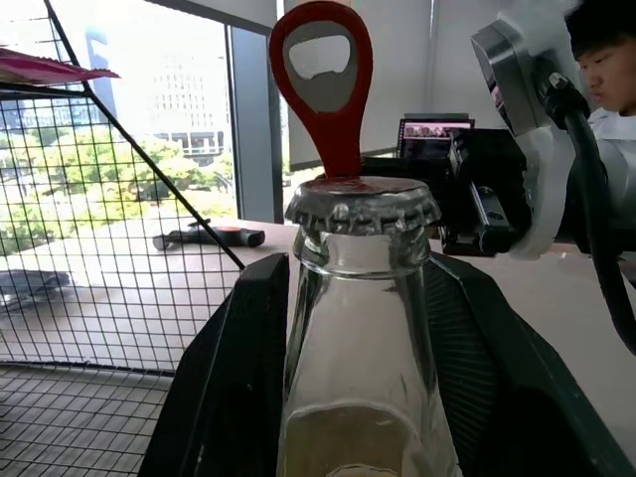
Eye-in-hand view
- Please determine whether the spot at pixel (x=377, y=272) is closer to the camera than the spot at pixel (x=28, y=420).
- Yes.
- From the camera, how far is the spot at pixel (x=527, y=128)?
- 0.156 meters.
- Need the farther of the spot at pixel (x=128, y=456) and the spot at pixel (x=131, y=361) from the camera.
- The spot at pixel (x=131, y=361).
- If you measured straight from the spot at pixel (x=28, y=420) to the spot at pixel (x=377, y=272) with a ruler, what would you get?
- 0.280 meters.
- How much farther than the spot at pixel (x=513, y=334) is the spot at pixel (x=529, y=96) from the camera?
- 0.085 meters.
